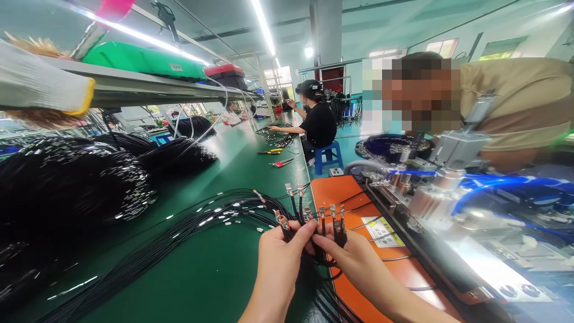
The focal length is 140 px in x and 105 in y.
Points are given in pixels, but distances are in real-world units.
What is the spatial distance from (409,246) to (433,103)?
516mm

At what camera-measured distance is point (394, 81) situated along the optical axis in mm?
483

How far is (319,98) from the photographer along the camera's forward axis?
1.304 meters

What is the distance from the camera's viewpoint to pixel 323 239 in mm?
199

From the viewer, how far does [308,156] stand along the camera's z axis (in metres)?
2.094

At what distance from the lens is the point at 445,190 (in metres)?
0.213

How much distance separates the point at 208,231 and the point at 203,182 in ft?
1.242

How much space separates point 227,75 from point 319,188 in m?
1.037

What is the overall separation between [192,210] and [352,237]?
0.520 meters

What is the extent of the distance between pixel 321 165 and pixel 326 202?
4.629ft

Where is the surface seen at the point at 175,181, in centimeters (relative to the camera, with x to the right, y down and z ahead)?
(-57.3, 12.6, 71.8)

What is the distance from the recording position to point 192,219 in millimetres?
434

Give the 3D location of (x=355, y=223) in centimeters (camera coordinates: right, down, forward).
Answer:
(15.9, 19.2, 33.8)

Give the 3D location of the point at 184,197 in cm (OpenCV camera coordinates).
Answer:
(-42.6, 18.4, 57.8)

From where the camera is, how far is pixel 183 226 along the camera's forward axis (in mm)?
406

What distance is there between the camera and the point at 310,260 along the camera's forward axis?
0.217 m

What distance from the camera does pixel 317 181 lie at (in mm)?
517
